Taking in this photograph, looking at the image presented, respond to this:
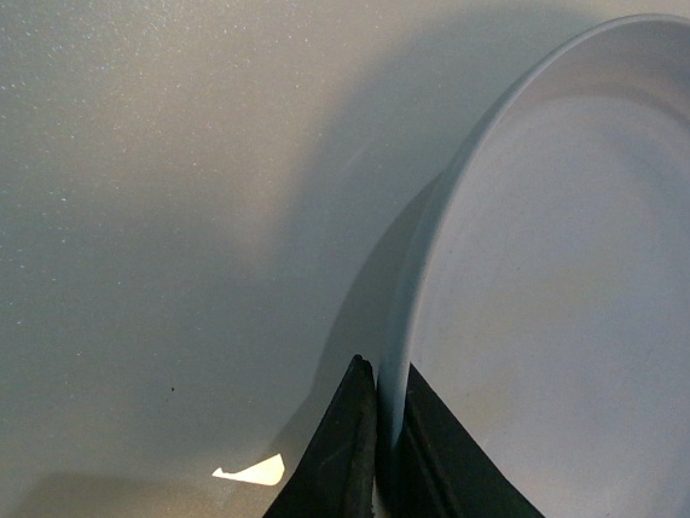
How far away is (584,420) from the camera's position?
0.142 m

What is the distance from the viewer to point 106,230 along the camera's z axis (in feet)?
0.317

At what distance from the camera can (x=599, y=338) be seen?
5.72 inches

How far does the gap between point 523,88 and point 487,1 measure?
0.113ft

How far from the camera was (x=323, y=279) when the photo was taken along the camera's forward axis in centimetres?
11.6

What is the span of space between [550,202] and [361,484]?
0.099 metres

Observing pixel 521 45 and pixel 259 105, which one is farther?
pixel 521 45

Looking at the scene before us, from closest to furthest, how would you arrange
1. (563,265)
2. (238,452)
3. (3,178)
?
(3,178) < (238,452) < (563,265)

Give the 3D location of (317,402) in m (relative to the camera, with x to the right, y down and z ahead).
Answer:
(-0.007, 0.035, 0.116)

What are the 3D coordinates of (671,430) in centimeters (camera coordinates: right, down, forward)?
(11.2, 5.9, 16.5)

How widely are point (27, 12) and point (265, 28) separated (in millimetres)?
47

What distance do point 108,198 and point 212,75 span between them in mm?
35

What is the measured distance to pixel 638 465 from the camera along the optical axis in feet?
0.518

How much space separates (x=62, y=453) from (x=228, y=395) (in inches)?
1.37

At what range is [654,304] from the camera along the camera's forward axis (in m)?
0.159

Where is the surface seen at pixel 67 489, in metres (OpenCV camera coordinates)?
(-0.057, 0.047, 0.096)

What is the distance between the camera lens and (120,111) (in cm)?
9.8

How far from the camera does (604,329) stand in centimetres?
14.6

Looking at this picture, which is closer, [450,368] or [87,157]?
[87,157]

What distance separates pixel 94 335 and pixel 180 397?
0.022 metres

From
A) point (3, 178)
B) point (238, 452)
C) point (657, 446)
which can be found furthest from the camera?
point (657, 446)

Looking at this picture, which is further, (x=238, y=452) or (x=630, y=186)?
(x=630, y=186)

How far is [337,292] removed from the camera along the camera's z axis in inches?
4.63
